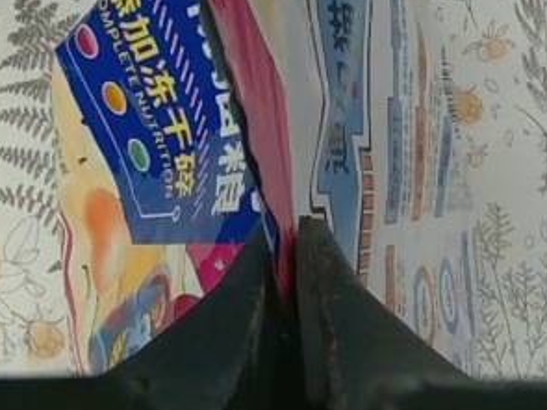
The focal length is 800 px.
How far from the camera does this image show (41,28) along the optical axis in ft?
1.321

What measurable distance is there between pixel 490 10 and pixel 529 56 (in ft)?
0.114

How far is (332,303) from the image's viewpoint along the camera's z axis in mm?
100

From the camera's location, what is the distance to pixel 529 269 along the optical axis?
44.8 centimetres

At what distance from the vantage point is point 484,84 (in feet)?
1.453

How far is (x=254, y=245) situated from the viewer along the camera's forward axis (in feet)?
0.411

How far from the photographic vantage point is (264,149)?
13.1 centimetres

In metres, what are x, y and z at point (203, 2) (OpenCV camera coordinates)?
(-0.011, -0.031, 0.123)

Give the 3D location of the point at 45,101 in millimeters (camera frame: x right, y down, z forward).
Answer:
(-114, -53, 404)

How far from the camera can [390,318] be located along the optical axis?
9.6cm

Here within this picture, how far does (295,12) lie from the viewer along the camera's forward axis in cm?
15.3

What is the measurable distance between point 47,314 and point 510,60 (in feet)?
0.931

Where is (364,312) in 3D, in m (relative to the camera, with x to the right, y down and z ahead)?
(0.011, 0.013, 0.098)

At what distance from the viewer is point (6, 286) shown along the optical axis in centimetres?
40.2
